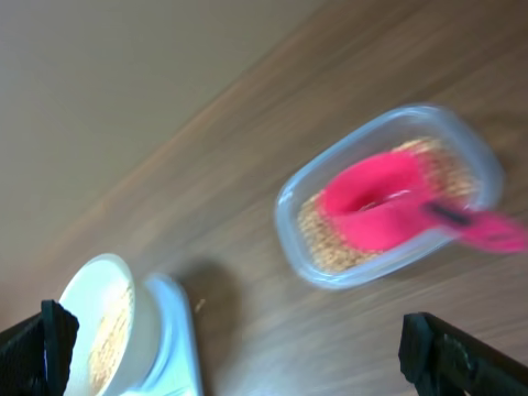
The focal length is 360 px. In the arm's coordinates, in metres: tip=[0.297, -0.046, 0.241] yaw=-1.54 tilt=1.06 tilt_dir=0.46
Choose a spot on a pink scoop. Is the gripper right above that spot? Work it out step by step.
Pink scoop: at (365, 188)
Going straight down, the gripper lands at: (432, 366)
Offset right in the picture ~ -0.012 m
Offset up in the picture ~ 0.138 m
Picture right, in the arm's axes = (cos(yaw), sin(yaw)) = (cos(-1.54), sin(-1.54)) = (0.031, -1.000)
Picture up, in the arm's axes = (-sin(yaw), cos(yaw)) = (1.000, 0.031)
Move = offset right * picture right + offset up * picture up = -0.012 * (0.031, -1.000) + 0.138 * (1.000, 0.031) = (0.138, 0.016) m
Target = tip + move = (0.297, -0.046) + (0.138, 0.016) = (0.435, -0.030) m
Length of the move = sqrt(0.138**2 + 0.016**2) = 0.139 m
Lined up (within 0.02 m)? 0.139 >= 0.02, so no
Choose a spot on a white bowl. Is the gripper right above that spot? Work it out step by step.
White bowl: at (103, 273)
Going straight down, the gripper lands at: (432, 366)
Offset right in the picture ~ -0.353 m
Offset up in the picture ~ 0.116 m
Picture right, in the arm's axes = (cos(yaw), sin(yaw)) = (cos(-1.54), sin(-1.54)) = (0.031, -1.000)
Picture up, in the arm's axes = (-sin(yaw), cos(yaw)) = (1.000, 0.031)
Move = offset right * picture right + offset up * picture up = -0.353 * (0.031, -1.000) + 0.116 * (1.000, 0.031) = (0.105, 0.357) m
Target = tip + move = (0.297, -0.046) + (0.105, 0.357) = (0.402, 0.311) m
Length of the move = sqrt(0.105**2 + 0.357**2) = 0.372 m
Lined up (within 0.02 m)? 0.372 >= 0.02, so no
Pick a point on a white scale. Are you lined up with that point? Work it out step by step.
White scale: at (172, 380)
Going straight down, the gripper lands at: (432, 366)
Offset right in the picture ~ -0.267 m
Offset up in the picture ~ -0.008 m
Picture right, in the arm's axes = (cos(yaw), sin(yaw)) = (cos(-1.54), sin(-1.54)) = (0.031, -1.000)
Picture up, in the arm's axes = (-sin(yaw), cos(yaw)) = (1.000, 0.031)
Move = offset right * picture right + offset up * picture up = -0.267 * (0.031, -1.000) + (-0.008) * (1.000, 0.031) = (-0.016, 0.267) m
Target = tip + move = (0.297, -0.046) + (-0.016, 0.267) = (0.281, 0.221) m
Length of the move = sqrt((-0.016)**2 + 0.267**2) = 0.267 m
Lined up (within 0.02 m)? 0.267 >= 0.02, so no
